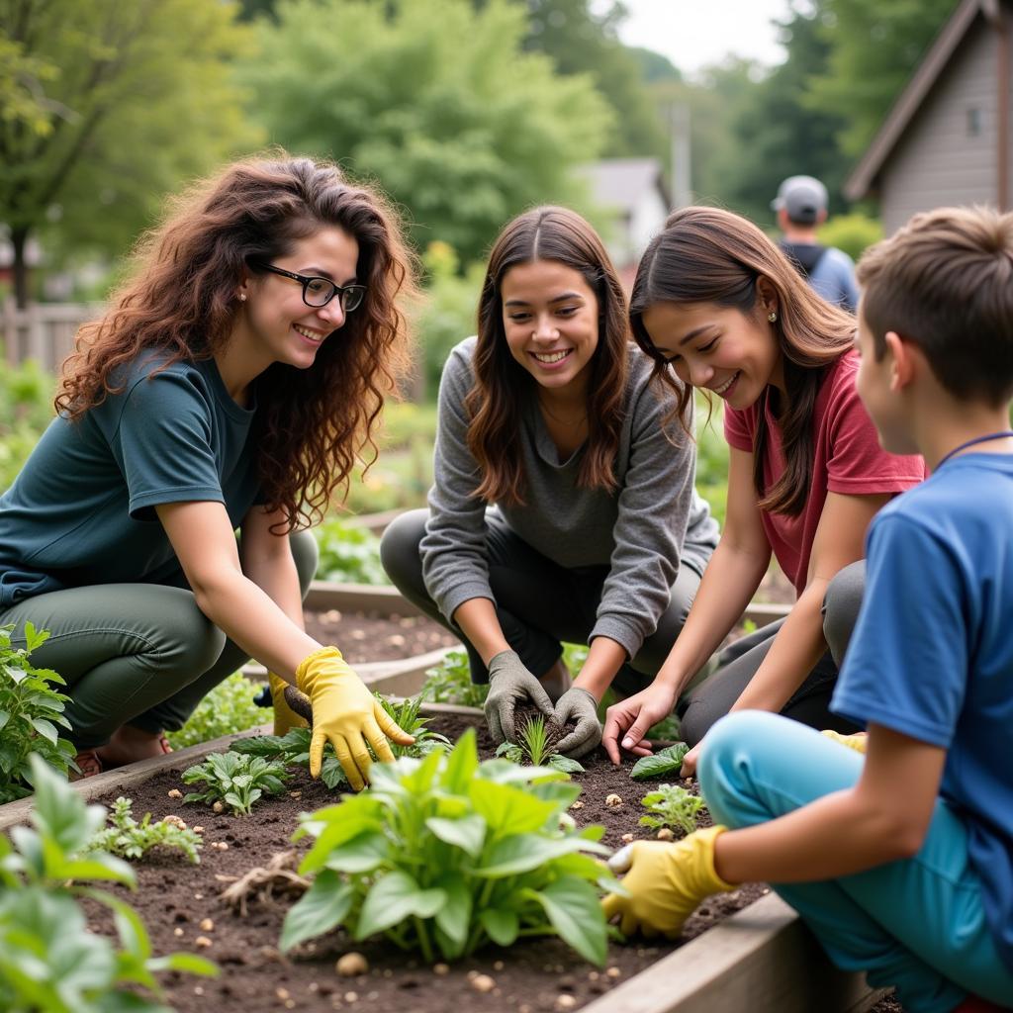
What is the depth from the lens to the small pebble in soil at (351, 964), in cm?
193.6
